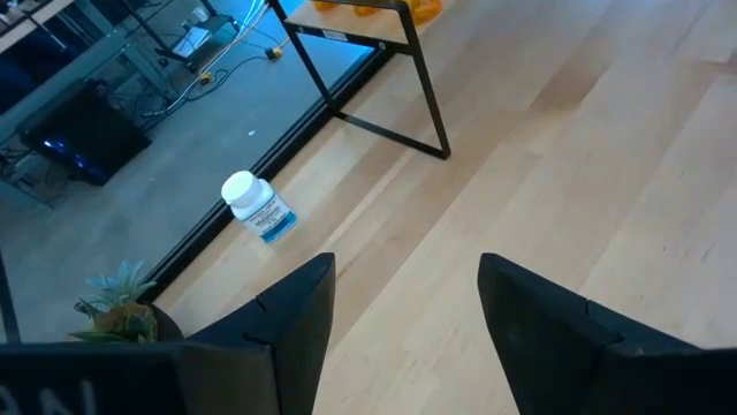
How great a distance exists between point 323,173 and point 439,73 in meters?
0.21

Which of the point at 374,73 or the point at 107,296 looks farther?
the point at 374,73

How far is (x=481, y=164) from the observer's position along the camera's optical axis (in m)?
0.40

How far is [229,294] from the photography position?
42.6cm

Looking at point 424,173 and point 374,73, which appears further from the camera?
point 374,73

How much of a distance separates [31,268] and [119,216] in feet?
2.09

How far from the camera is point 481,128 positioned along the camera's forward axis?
0.43 metres

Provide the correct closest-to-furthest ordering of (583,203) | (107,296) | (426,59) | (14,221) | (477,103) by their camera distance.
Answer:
(583,203), (107,296), (477,103), (426,59), (14,221)

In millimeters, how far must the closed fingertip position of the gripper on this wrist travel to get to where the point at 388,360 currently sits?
239

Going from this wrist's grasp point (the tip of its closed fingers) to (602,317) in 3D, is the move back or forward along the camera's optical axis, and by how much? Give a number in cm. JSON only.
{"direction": "back", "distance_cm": 4.3}

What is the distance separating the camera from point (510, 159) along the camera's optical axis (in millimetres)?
393

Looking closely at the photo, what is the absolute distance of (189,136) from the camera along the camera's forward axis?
2439mm

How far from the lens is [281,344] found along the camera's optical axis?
0.07m

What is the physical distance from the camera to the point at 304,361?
78 mm

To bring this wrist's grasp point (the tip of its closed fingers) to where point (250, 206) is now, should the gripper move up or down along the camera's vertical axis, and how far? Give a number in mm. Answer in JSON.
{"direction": "up", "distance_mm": 23}

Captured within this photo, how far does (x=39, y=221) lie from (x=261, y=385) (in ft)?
11.00

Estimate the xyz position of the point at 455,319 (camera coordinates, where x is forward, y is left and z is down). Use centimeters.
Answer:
(32.0, -7.2, 9.4)

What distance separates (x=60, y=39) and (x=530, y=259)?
3.12 m

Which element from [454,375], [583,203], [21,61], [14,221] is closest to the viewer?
[454,375]

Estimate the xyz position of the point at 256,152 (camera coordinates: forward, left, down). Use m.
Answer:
(2.058, 0.639, -0.321)

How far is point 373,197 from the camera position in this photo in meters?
0.43

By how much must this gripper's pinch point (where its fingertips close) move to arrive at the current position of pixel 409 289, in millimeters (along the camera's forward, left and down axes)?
(242, -25, 55)

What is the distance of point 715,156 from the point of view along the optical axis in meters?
0.32

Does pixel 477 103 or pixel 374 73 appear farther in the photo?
pixel 374 73

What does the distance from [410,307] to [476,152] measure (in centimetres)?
18.7

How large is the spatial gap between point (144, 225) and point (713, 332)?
236.4 cm

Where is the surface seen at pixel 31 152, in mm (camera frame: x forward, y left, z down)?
(2524, 2330, -398)
